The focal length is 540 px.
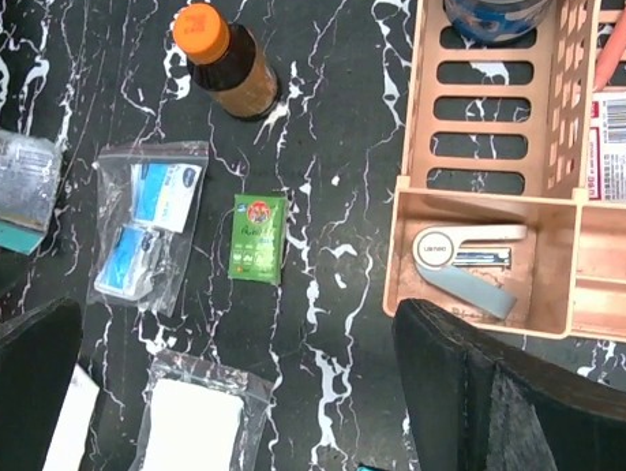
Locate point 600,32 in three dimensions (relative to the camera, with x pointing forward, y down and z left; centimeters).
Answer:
(34.4, -12.4, -17.5)

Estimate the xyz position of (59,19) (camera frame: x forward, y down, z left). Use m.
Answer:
(0.427, -0.178, 0.209)

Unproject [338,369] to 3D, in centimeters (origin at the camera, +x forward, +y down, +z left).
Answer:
(35.5, 8.8, -1.7)

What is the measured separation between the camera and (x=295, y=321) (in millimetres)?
364

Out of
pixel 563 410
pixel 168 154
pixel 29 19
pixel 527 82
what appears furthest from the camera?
pixel 29 19

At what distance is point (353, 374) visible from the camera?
353 mm

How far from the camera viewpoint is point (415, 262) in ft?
1.142

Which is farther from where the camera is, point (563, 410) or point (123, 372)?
point (123, 372)

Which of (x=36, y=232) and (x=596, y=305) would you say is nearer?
(x=596, y=305)

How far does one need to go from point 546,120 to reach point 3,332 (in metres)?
0.326

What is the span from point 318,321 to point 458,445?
0.257 metres

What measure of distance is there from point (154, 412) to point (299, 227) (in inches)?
6.50

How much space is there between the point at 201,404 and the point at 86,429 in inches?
3.75

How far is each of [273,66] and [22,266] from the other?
22.8cm

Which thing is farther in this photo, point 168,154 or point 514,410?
point 168,154

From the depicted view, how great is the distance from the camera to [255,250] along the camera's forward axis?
0.353 meters

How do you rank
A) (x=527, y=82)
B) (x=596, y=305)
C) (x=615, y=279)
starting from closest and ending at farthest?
(x=615, y=279)
(x=596, y=305)
(x=527, y=82)

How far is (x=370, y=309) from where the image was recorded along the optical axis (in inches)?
14.00

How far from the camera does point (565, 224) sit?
0.890ft

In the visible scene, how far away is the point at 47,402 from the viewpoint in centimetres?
11.7

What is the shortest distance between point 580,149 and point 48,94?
1.259ft

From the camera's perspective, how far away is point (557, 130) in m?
0.315

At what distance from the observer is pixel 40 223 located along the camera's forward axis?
400 mm
